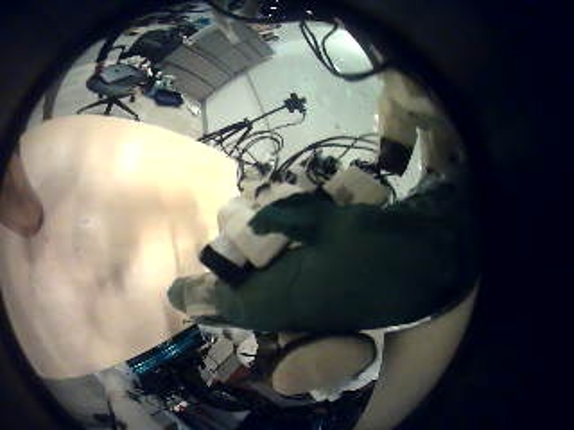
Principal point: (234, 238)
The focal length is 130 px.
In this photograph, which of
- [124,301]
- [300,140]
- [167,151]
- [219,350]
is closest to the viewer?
[124,301]

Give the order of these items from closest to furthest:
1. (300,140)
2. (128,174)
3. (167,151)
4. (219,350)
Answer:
(128,174)
(167,151)
(300,140)
(219,350)

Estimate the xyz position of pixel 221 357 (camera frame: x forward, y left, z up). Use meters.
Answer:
(1.325, 0.193, -1.504)

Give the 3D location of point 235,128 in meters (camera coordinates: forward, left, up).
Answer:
(0.719, 0.007, 0.722)

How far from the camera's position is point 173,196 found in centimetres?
43.3

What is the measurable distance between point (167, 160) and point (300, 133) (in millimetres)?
1088

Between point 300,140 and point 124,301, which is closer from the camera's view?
point 124,301

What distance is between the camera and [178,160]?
1.492 feet

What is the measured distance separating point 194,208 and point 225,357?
188.1cm

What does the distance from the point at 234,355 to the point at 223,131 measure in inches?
94.63

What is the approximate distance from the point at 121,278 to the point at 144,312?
0.12 m

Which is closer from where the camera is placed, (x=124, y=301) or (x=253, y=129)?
(x=124, y=301)

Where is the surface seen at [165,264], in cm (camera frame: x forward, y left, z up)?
(38.9, 22.4, -8.2)

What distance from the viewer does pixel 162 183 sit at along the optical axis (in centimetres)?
40.1

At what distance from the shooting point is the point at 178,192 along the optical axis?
452 millimetres

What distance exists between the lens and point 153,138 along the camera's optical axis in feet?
1.19

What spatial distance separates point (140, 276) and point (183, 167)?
426mm

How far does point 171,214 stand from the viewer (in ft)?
1.39

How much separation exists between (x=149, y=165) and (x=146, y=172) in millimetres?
33

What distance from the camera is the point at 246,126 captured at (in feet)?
2.32

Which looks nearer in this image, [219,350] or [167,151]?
[167,151]

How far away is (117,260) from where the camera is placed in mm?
275

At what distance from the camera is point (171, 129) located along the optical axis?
111.4 centimetres
